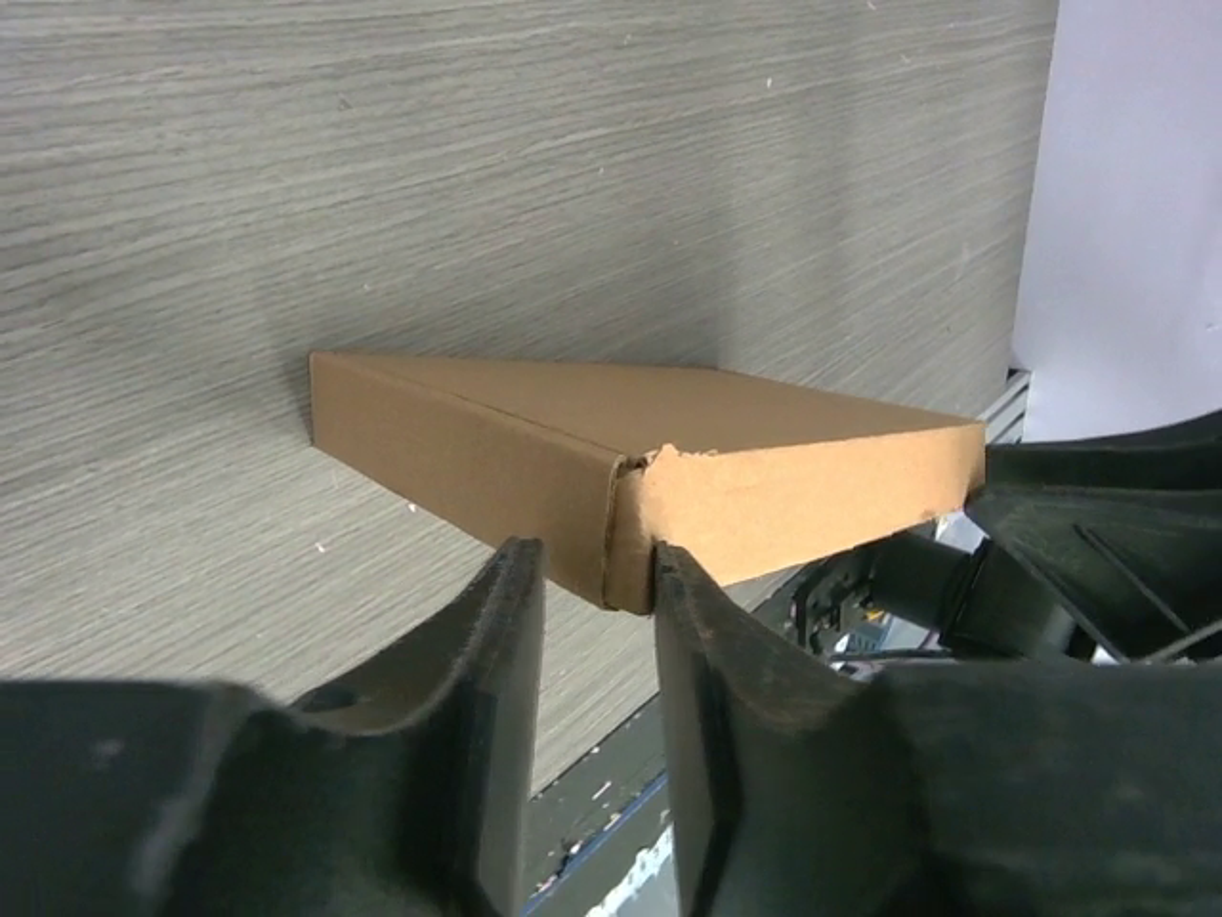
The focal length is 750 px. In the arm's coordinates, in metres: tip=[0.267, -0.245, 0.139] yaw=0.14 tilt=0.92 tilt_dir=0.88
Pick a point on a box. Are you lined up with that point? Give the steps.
Box: at (600, 459)
Spot straight below the gripper: (587, 550)
Gap right in the image ≈ 0.001 m
Gap up in the image ≈ 0.020 m
Image right, in the arm's axes = (cos(yaw), sin(yaw)) = (cos(0.14), sin(0.14)) = (0.990, 0.140)
Image up, in the arm's axes = (-sin(yaw), cos(yaw)) = (-0.140, 0.990)
Move = gap right × image right + gap up × image up = 0.001 × (0.990, 0.140) + 0.020 × (-0.140, 0.990) = (-0.002, 0.020) m
Goal = tip + move = (0.267, -0.245) + (-0.002, 0.020) = (0.265, -0.225) m
Length of the move = √((-0.002)² + 0.020²) = 0.02010 m
Lined up (within 0.02 m)? 0.02010 ≥ 0.02, so no
